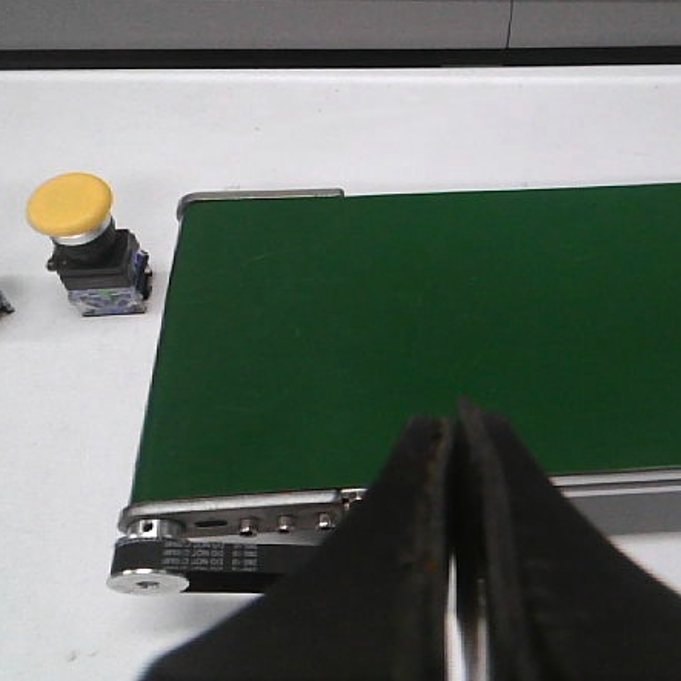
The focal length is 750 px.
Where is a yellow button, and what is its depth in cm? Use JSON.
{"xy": [71, 203], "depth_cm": 35.6}
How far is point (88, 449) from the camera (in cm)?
36.3
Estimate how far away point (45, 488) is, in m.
0.351
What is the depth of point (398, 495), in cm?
8.7
